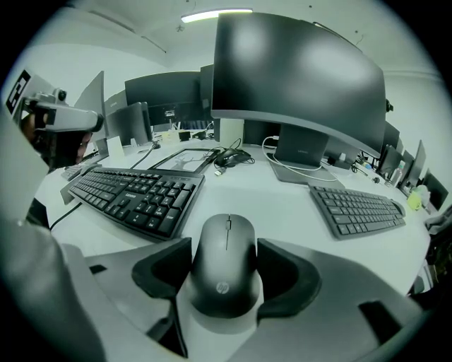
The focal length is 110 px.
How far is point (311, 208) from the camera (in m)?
0.16
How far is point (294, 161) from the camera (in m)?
0.31
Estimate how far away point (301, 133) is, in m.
0.26
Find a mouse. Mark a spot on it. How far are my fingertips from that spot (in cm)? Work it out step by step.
Where the fingertips would meet: pixel (219, 232), depth ≈ 10.7 cm
Mouse: pixel (229, 158), depth ≈ 28.5 cm
Ahead = object depth - fingertip depth = 28.5 - 10.7 = 17.8 cm
Right of the fingertips ≈ 1.8 cm
Down from the fingertips ≈ -12.1 cm
Distance = √(ahead² + right² + down²) = √(17.8² + 1.8² + (-12.1)²) = 21.6 cm
